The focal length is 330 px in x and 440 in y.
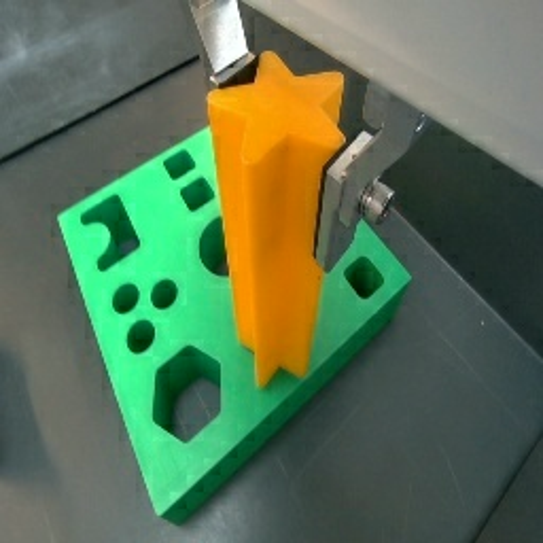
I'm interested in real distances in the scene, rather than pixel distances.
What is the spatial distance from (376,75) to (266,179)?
0.160 ft

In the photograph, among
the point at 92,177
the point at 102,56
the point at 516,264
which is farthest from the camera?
the point at 102,56

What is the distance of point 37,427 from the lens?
27.5cm

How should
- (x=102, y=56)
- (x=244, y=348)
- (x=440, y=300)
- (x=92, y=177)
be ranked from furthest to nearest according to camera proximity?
(x=102, y=56)
(x=92, y=177)
(x=440, y=300)
(x=244, y=348)

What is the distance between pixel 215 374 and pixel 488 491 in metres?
0.220

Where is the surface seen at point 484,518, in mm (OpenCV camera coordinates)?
(162, 137, 242)

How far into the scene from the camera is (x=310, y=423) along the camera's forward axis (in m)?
0.273

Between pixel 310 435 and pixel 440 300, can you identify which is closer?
pixel 310 435

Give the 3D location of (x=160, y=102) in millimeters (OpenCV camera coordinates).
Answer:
(-147, -177, 461)

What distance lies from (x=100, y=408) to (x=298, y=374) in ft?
0.576

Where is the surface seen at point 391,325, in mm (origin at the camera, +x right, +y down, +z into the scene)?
(118, 38, 309)

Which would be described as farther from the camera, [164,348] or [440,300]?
[440,300]

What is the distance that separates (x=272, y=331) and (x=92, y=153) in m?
0.350

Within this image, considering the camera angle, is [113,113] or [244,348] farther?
[113,113]

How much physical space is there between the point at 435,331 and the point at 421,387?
0.046 m

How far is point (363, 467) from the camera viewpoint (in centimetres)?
25.8

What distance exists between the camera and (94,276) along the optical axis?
10.98 inches

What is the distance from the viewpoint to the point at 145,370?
9.56 inches

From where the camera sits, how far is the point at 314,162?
11.9 cm

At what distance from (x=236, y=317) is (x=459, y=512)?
20.0 centimetres

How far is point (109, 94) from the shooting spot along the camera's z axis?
0.457 metres

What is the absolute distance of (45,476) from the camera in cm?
25.9

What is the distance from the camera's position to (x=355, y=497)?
249 millimetres
